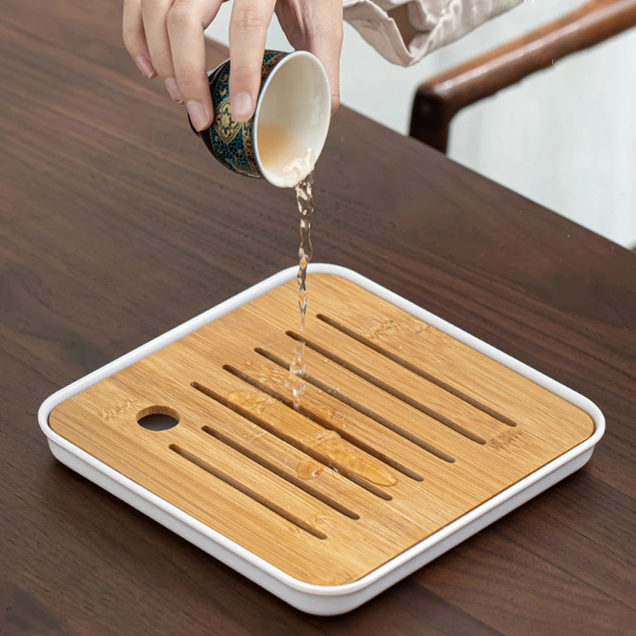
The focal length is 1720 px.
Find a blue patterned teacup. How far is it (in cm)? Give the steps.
Pixel: (273, 119)
Opposite edges: (234, 170), (318, 60)
Size in the image = √((318 − 234)² + (170 − 60)²) = 138 px
Physical size ≈ 6.7 cm
Distance from the camera = focal length × physical size ÷ size in the image = 1720 × 6.7 ÷ 138 = 83.5 cm
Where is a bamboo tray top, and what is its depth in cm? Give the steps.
Pixel: (343, 437)
Opposite edges: (49, 422), (591, 434)
Size in the image = √((591 − 49)² + (434 − 422)²) = 542 px
Physical size ≈ 26.0 cm
Distance from the camera = focal length × physical size ÷ size in the image = 1720 × 26.0 ÷ 542 = 82.5 cm
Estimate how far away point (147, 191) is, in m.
1.017
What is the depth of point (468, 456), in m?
0.811
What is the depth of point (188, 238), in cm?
97.9
